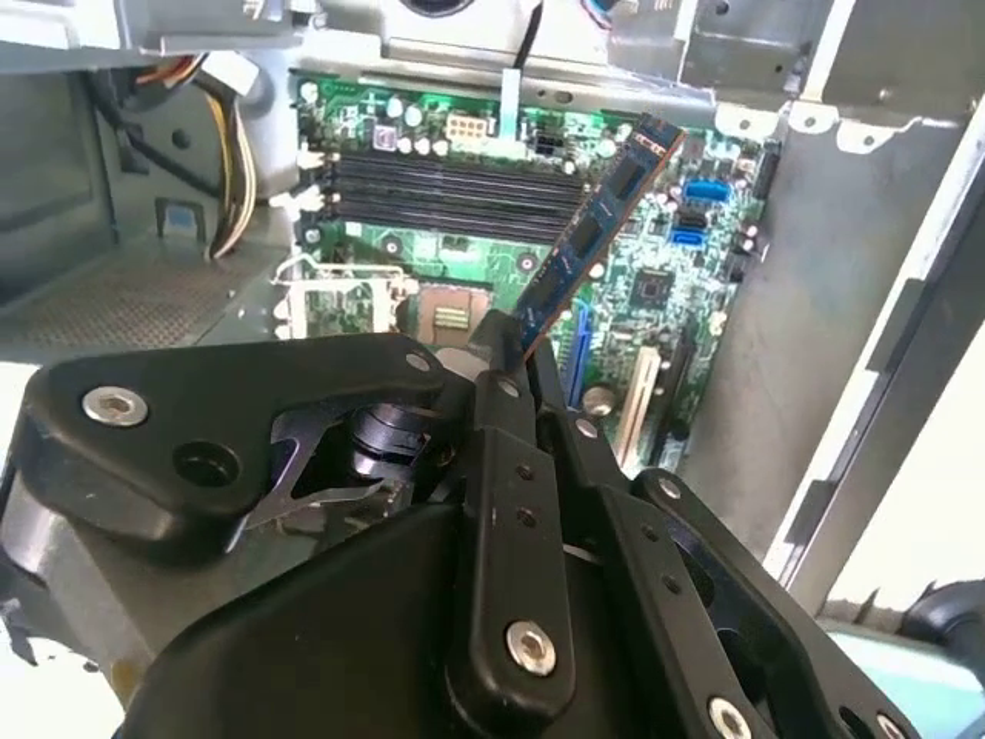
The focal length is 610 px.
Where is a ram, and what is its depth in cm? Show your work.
Location: (593, 231)
Opposite edges: (521, 337), (666, 122)
Span in pixels = √((666 - 521)² + (337 - 122)²) = 259 px
Real span ≈ 5.9 cm
Distance from the camera = focal length × real span / span in pixels = 610 × 5.9 / 259 = 13.9 cm
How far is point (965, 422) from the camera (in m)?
0.40
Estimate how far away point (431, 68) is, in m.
0.30
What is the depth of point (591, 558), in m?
0.09
